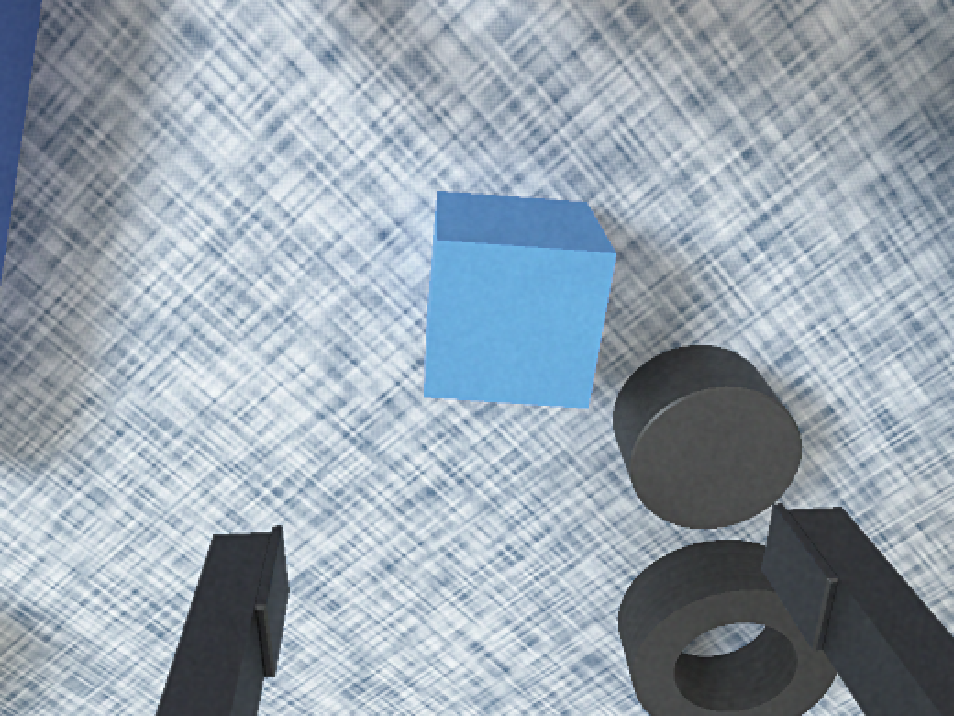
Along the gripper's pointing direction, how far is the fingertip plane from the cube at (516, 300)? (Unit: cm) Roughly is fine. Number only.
4
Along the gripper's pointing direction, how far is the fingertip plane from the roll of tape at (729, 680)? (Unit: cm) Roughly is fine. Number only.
7
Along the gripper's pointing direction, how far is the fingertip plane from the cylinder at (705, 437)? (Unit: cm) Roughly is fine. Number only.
5
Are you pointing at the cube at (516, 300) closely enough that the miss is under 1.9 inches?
yep
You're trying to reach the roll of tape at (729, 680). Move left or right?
right
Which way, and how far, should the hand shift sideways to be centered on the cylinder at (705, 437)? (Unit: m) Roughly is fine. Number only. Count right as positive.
0.05
